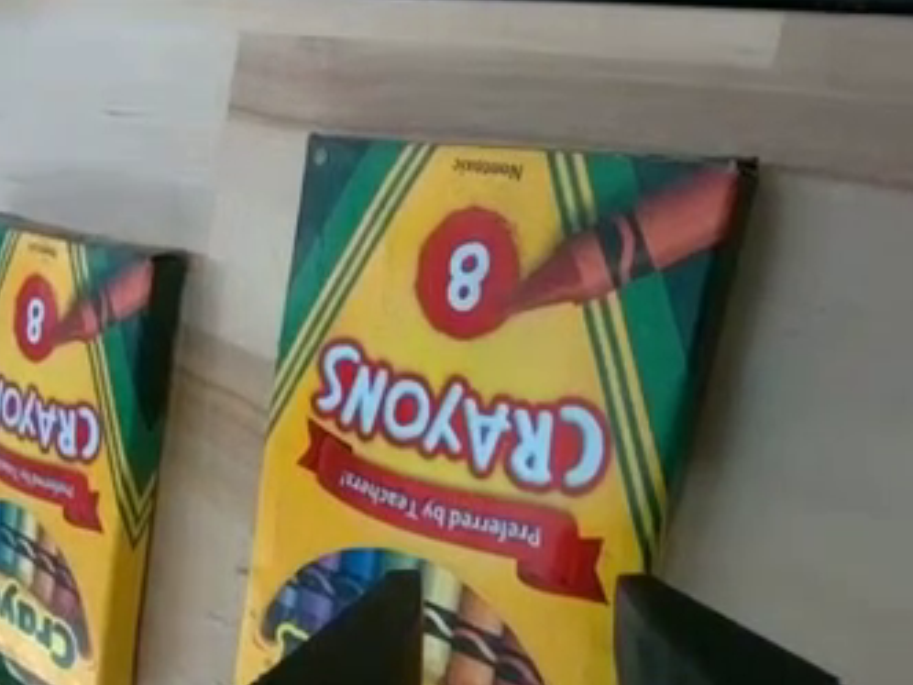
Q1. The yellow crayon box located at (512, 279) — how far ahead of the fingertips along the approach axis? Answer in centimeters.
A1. Along the tool axis, the yellow crayon box located at (512, 279) sits beyond the tool tip by 2.8cm.

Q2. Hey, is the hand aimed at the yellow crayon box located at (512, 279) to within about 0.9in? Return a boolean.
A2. False

